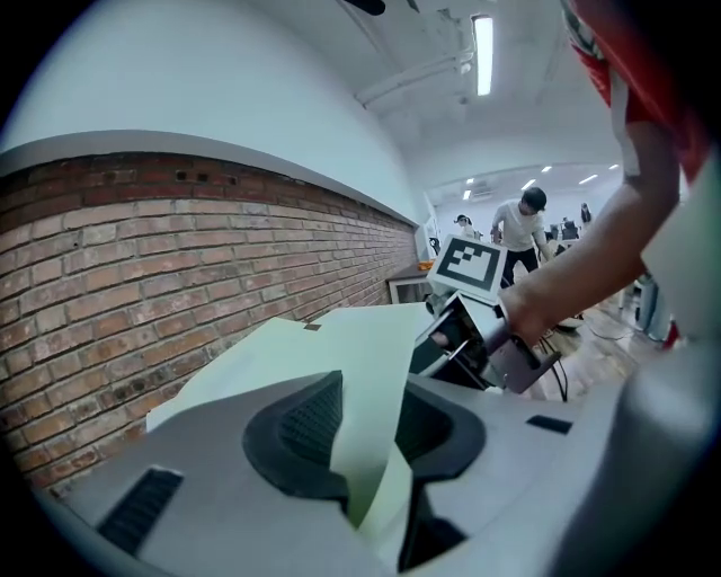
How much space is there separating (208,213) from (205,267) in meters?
0.189

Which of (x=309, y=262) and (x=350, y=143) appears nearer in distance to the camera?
(x=309, y=262)

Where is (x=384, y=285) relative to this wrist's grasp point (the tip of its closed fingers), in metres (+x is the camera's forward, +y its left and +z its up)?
(1.532, -0.227, 0.083)

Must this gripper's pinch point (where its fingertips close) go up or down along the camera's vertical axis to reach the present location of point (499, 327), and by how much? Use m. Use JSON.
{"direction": "up", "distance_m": 0.022}

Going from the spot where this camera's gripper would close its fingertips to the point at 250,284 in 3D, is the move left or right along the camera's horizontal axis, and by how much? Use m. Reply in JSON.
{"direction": "left", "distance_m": 0.410}

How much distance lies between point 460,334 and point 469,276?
5.2cm

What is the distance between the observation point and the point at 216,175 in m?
0.446

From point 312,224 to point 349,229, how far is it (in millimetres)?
376

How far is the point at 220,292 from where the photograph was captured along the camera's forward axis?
46.6 cm

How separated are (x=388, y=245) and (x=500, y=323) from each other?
181.3 centimetres

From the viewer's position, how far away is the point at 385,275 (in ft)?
5.577

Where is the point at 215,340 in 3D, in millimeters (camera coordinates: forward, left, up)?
(433, 459, -166)

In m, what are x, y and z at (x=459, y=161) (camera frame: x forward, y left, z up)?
(2.487, -1.840, 2.378)

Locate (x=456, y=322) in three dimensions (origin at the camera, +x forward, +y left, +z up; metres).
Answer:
(0.141, -0.087, -0.031)

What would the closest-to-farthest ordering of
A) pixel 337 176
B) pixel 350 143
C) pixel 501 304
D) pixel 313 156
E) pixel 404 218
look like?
pixel 501 304 → pixel 313 156 → pixel 337 176 → pixel 350 143 → pixel 404 218

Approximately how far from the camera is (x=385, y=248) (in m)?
1.776

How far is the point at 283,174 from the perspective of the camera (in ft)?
2.163

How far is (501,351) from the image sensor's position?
0.391 feet

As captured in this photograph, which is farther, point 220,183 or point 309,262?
point 309,262

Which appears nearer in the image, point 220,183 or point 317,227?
point 220,183

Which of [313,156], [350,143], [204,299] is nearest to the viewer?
[204,299]

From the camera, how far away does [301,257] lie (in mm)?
791

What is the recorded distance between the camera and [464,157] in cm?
241.1

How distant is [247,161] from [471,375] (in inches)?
33.98

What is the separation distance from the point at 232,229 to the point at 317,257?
43.9 cm

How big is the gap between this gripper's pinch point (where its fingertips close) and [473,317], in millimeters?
90

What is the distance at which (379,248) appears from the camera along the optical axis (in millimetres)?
1626
